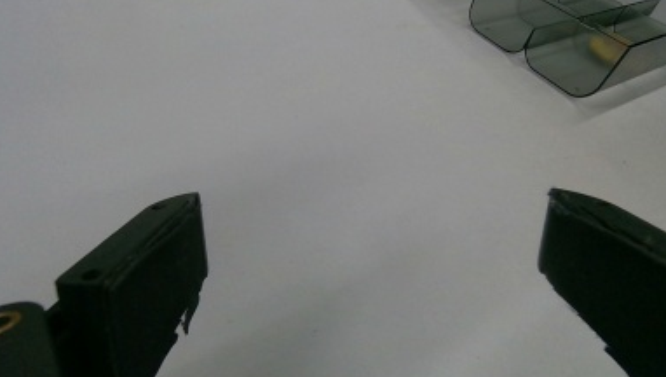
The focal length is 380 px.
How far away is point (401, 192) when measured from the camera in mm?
188

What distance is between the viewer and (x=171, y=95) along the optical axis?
21.8cm

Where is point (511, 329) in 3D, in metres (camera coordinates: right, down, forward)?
(0.070, 0.055, 0.148)

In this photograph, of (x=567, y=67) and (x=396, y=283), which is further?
(x=567, y=67)

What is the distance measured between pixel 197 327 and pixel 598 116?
26.8 centimetres

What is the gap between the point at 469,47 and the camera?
0.29m

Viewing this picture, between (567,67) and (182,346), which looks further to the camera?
(567,67)

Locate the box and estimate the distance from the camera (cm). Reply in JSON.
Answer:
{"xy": [574, 35], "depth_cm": 24.1}

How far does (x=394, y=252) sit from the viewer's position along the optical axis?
16.5 centimetres

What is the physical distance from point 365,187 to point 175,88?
12.9 centimetres

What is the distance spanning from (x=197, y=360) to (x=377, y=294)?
2.76 inches

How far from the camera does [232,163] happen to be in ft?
0.62

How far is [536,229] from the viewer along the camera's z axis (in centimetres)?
18.1

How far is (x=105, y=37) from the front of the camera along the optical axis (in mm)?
249

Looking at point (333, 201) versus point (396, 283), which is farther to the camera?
point (333, 201)

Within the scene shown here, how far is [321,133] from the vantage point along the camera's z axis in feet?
0.69

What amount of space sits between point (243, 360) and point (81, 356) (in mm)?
77

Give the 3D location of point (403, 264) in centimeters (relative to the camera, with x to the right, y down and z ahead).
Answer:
(3.0, 3.2, 16.2)
